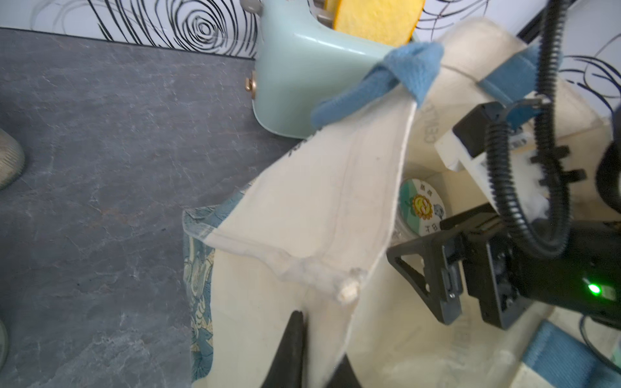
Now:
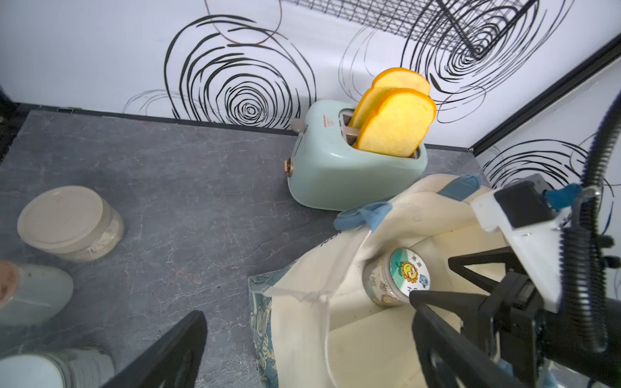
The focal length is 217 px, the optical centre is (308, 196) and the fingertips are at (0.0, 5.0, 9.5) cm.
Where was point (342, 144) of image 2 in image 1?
[312, 21]
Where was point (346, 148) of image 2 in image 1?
[319, 26]
